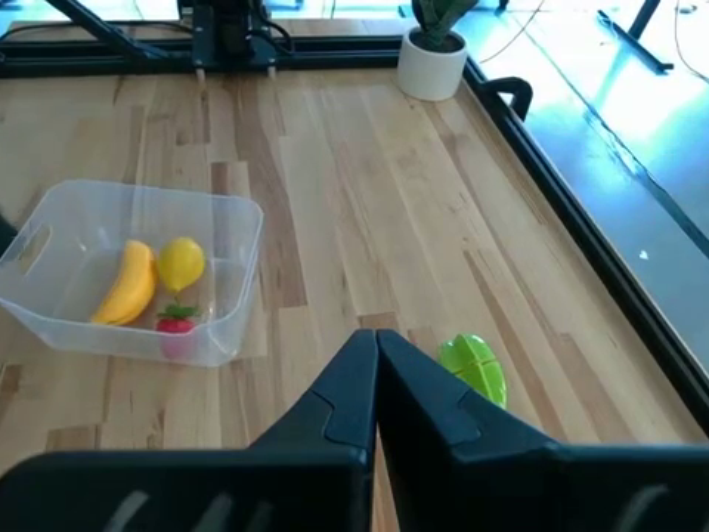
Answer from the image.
**Question:** What is the true 3D distance from the point at 606,342 to the point at 71,263?
**Answer:** about 52.6 cm

**Question:** How far is the point at 498,27 from me, looking through this camera?
**Answer:** about 297.1 cm

**Question:** Can you tell if the point at 71,263 is more than 110 cm away from the camera?
**Answer:** no

**Question:** what depth is the point at 217,93 at
**Answer:** about 67.7 cm

**Question:** What's the distance to the point at 22,238 from the camera position?
**Answer:** about 34.9 cm

